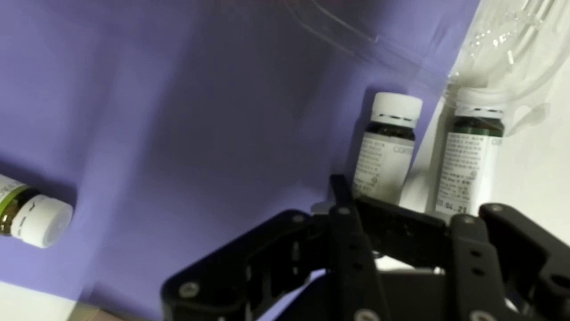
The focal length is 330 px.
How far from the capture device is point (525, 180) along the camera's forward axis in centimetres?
18.3

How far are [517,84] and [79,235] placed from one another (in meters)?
0.241

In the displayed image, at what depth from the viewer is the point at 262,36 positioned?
6.32 inches

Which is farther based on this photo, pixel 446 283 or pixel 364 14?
pixel 364 14

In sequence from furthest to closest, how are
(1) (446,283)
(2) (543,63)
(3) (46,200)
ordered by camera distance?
(2) (543,63)
(3) (46,200)
(1) (446,283)

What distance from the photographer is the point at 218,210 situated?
172 mm

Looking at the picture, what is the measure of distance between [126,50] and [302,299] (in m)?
0.140

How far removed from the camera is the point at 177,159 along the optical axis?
0.546 ft

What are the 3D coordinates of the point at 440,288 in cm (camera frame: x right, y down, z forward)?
(3.9, 3.2, 8.2)

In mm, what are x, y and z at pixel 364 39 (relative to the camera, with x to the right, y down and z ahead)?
(39, -62, 164)

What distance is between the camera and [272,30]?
0.526 ft

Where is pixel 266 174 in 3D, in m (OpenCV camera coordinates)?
(-0.011, 0.006, 0.171)

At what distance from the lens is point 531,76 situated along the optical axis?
0.172m

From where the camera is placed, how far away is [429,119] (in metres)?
0.173

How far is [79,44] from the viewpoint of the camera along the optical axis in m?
0.155

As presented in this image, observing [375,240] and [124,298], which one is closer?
[375,240]

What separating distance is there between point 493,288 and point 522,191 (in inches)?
5.27

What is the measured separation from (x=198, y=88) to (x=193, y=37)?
0.024 metres

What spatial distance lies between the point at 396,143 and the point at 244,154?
7.5 cm

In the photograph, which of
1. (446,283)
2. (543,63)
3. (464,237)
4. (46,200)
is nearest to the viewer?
(446,283)

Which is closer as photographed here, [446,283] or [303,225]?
[446,283]

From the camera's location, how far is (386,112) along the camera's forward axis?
150 millimetres

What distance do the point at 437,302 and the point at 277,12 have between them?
140mm
